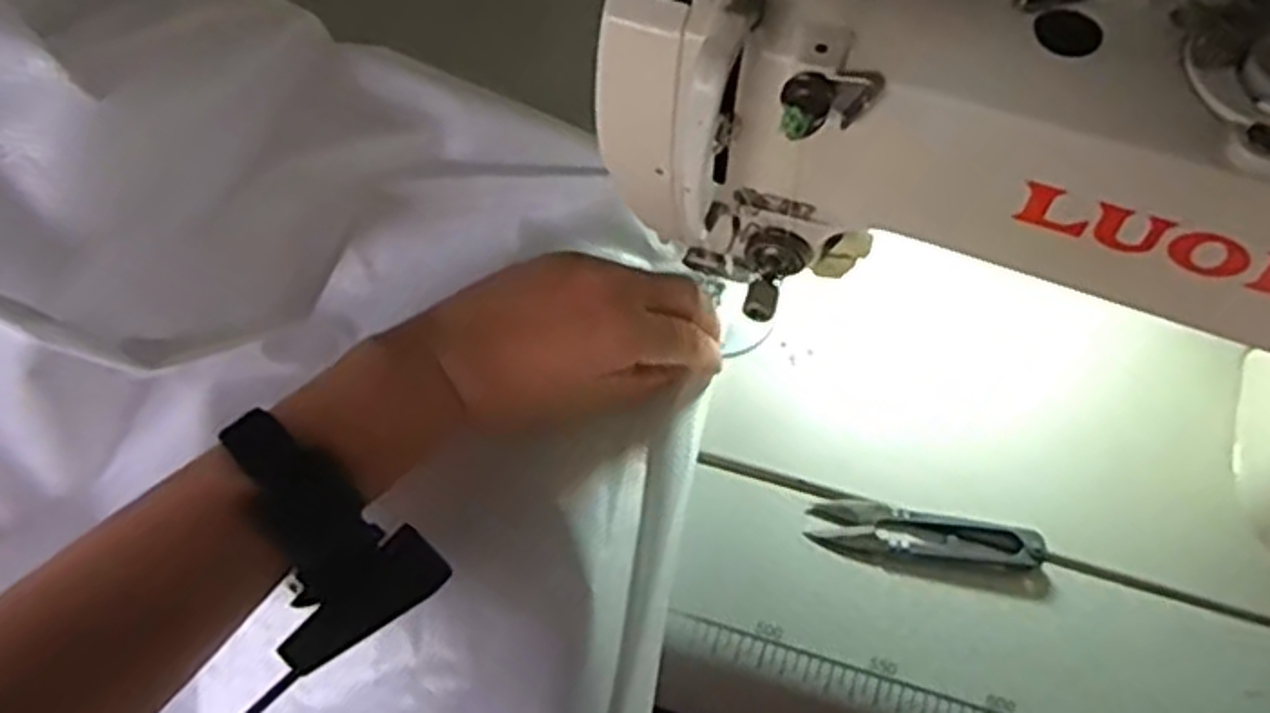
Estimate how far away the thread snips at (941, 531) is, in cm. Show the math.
Opposite edges: (810, 515), (1047, 548)
True span ≈ 10.9 cm
Span in the image = √((1047 − 810)² + (548 − 515)²) = 239 px
Focal length ≈ 1040 px
Depth = focal length × true span / span in the image = 1040 × 10.9 / 239 = 47.4 cm
